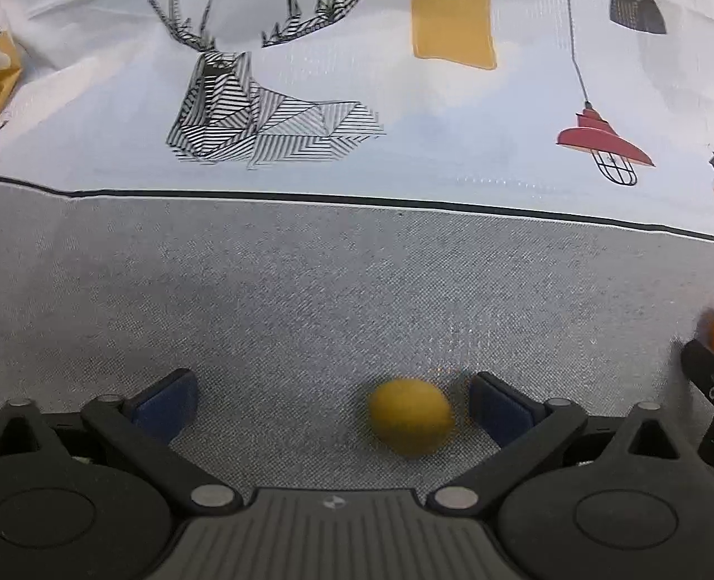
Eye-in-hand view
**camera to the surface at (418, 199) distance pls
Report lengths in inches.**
7.7 inches.

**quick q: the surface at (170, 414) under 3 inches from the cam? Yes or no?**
No.

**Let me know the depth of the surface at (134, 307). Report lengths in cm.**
Its depth is about 16.2 centimetres.

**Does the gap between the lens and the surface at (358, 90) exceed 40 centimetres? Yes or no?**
No.

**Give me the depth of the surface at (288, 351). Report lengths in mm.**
I'd estimate 157 millimetres.

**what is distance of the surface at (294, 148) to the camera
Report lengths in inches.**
That's 8.3 inches.

